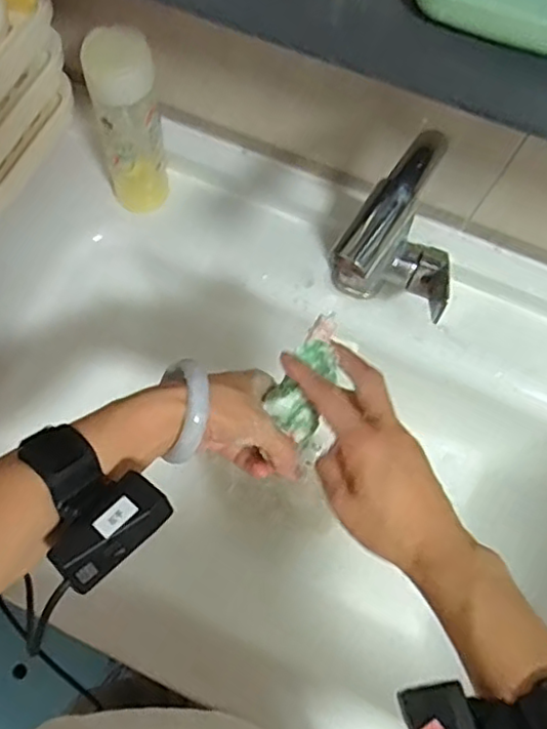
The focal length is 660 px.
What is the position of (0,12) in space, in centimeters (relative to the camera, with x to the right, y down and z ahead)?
(-22.1, -28.3, 50.6)

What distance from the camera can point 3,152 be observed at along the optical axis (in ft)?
1.80

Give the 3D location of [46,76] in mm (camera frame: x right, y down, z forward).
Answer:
(-203, -256, 563)

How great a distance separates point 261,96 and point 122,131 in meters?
0.14

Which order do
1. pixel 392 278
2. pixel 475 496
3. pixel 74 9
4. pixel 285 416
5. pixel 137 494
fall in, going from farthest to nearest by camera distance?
pixel 475 496
pixel 392 278
pixel 74 9
pixel 285 416
pixel 137 494

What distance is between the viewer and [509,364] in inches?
27.39

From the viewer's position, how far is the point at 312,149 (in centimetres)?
66.1

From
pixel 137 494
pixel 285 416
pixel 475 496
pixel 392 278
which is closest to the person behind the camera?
pixel 137 494

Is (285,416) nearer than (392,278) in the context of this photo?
Yes

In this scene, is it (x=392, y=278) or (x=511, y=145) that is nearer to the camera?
(x=511, y=145)

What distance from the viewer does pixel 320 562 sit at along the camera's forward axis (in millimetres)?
728

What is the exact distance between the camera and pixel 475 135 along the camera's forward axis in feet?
1.85

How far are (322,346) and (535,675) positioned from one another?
232mm

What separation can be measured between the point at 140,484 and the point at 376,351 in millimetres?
386

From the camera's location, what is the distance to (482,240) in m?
0.68

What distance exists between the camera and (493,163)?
58.5cm

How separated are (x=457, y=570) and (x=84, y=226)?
0.51 meters

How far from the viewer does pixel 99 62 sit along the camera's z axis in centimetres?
52.2

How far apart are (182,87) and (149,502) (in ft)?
1.48

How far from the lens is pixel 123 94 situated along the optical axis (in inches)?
21.47

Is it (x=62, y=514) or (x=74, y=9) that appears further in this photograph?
(x=74, y=9)

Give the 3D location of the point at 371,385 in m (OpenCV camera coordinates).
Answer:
(0.063, 0.014, 0.457)

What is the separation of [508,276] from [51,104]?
0.47m
